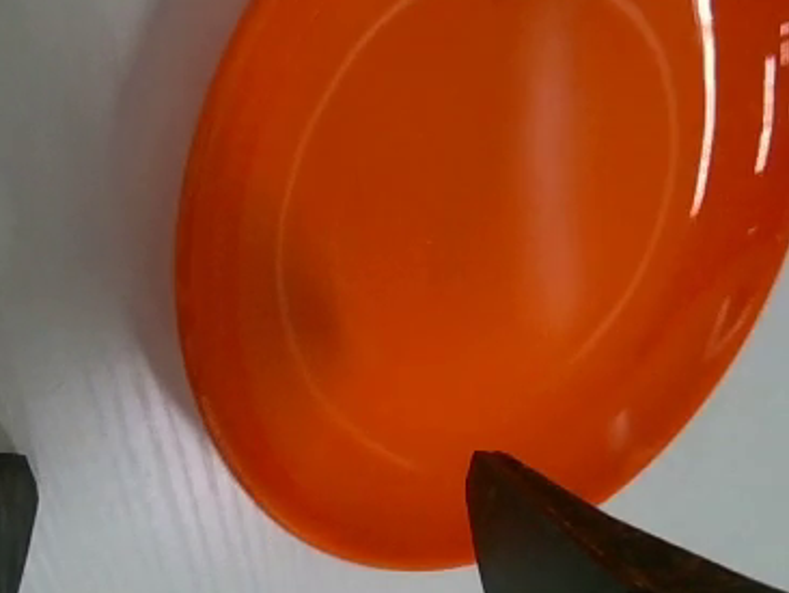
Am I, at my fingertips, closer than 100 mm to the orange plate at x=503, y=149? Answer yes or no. Yes
